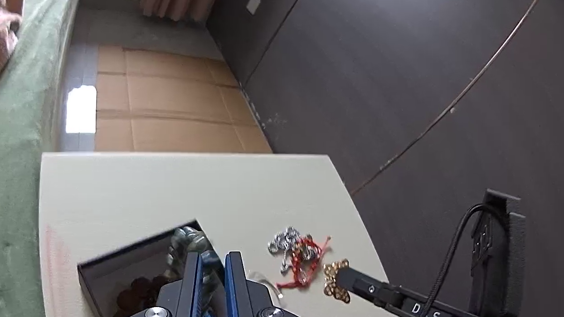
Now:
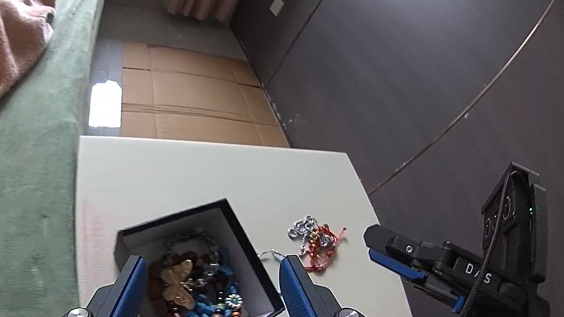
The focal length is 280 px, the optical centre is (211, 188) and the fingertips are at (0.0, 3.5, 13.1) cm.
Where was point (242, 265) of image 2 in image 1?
[217, 291]
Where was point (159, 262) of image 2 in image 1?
[129, 290]
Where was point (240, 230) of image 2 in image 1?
[212, 252]
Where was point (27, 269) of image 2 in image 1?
out of view
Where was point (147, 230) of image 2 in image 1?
[110, 260]
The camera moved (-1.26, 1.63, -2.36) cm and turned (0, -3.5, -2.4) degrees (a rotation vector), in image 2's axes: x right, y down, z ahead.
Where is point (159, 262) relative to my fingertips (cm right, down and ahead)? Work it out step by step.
Same point in image 1: (129, 290)
Lens distortion: too large to triangulate
Depth by eye ≈ 23.9 cm
Right of the camera ≈ -4.6 cm
Down from the camera ≈ 6.6 cm
From the fingertips = (right, down, depth) − fingertips = (-4.6, 6.6, 23.9) − (0.0, 3.5, 13.1) = (-4.6, 3.1, 10.8) cm
Would the fingertips close on that exact spot? no
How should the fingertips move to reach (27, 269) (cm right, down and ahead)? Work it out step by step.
Same point in image 1: out of view, so can't triangulate
Depth by eye ≈ 20.2 cm
Right of the camera ≈ -16.4 cm
Down from the camera ≈ 7.2 cm
From the fingertips = (right, down, depth) − fingertips = (-16.4, 7.2, 20.2) − (0.0, 3.5, 13.1) = (-16.4, 3.7, 7.1) cm
Would the fingertips close on that exact spot? no
